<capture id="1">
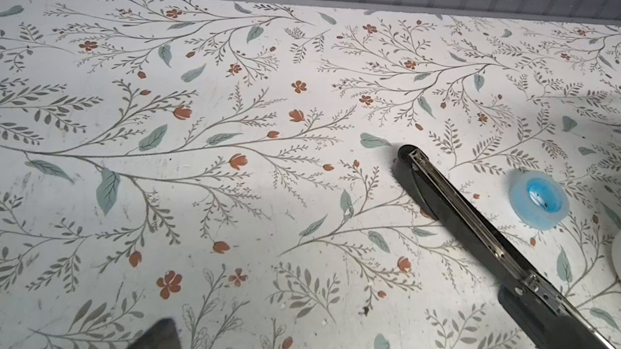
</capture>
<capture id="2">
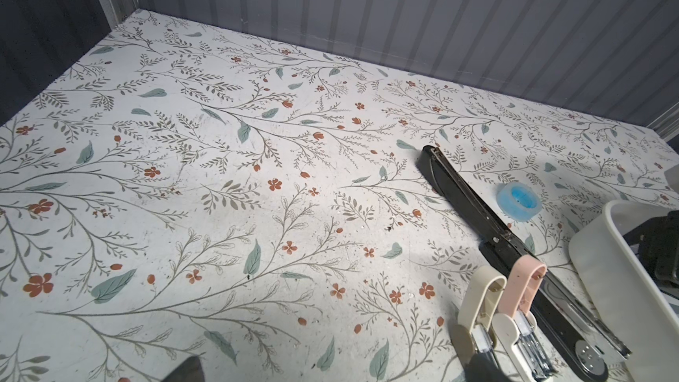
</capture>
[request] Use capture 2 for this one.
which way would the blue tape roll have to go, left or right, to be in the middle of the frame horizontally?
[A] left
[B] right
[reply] [A]
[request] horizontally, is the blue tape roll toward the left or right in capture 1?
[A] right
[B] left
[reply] [A]
